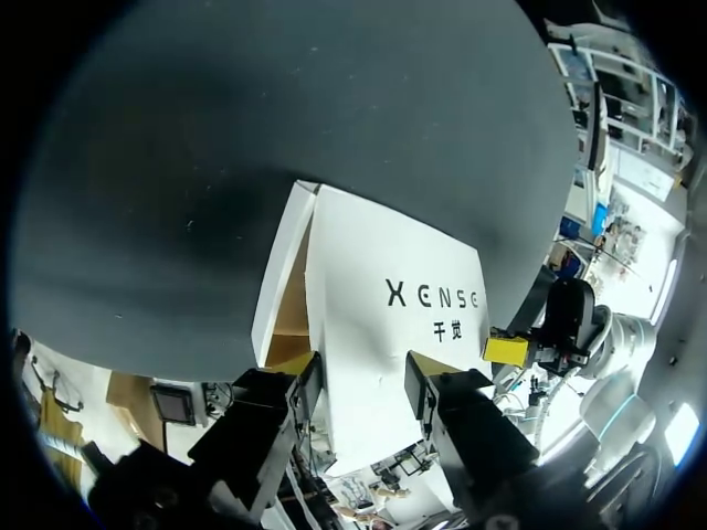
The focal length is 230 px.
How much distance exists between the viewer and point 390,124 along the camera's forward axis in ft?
0.524

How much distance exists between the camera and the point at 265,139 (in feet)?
0.412

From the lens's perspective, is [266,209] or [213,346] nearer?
[266,209]

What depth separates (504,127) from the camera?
0.716 feet

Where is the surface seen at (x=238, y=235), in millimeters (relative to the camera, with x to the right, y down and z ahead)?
(-90, -27, 148)

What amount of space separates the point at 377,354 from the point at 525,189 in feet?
1.193

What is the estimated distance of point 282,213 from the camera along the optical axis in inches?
6.17

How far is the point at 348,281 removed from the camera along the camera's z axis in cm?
13.4

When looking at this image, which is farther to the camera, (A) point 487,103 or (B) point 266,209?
(A) point 487,103

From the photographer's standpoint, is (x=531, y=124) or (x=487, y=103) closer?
(x=487, y=103)

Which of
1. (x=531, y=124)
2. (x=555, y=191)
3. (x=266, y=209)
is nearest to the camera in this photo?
(x=266, y=209)

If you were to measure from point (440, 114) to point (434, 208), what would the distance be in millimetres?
98

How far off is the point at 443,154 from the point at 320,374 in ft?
0.706

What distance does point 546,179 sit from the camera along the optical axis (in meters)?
0.333

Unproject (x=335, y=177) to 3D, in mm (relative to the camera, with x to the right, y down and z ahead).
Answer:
(-21, -72, 163)

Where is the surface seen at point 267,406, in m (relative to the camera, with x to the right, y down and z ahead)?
(-0.034, 0.047, 0.067)

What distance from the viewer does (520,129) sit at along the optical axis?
234mm

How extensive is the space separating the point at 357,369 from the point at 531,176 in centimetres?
40.7

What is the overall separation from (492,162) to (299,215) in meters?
0.247

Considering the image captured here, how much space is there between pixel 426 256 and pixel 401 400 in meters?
0.112

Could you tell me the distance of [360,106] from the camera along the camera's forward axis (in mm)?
142

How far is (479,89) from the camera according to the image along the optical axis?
0.576 feet

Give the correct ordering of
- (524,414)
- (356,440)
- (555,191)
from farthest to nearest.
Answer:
(524,414) > (555,191) > (356,440)
